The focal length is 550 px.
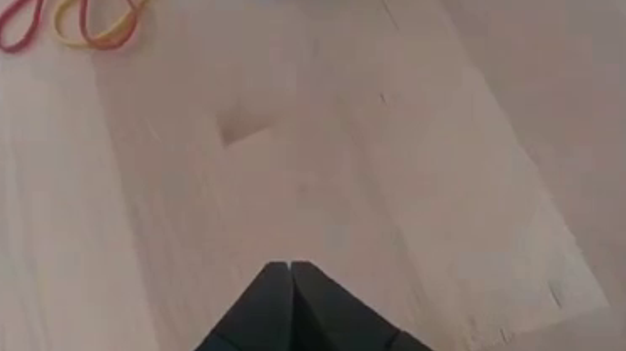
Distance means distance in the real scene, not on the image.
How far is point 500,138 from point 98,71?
6.55 inches

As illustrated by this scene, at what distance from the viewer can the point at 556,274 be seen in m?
0.17

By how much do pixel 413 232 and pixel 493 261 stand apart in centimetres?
2.6

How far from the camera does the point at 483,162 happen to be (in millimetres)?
188

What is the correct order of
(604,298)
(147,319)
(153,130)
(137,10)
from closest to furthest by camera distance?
1. (604,298)
2. (147,319)
3. (153,130)
4. (137,10)

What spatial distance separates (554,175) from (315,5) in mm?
108

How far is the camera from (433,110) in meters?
0.20

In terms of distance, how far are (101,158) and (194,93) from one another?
48 mm

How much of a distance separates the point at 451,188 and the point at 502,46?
0.05 m

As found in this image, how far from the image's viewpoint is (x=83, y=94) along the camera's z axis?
233 millimetres

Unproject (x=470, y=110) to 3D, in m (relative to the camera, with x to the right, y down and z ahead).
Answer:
(0.052, -0.022, 0.195)

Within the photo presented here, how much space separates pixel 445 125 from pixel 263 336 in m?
0.14

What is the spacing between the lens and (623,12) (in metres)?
0.20

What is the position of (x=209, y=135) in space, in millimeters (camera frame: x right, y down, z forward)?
(-41, -16, 213)

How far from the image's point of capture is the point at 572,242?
17.5 centimetres

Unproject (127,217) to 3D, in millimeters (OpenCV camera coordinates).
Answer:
(-74, 17, 208)

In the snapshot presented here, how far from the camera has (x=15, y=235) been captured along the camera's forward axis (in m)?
0.22

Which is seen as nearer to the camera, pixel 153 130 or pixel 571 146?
pixel 571 146

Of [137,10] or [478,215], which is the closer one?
[478,215]

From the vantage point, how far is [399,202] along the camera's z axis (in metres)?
0.19

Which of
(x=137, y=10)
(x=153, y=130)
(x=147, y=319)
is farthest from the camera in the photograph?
(x=137, y=10)

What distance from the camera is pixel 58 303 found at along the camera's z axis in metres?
0.20
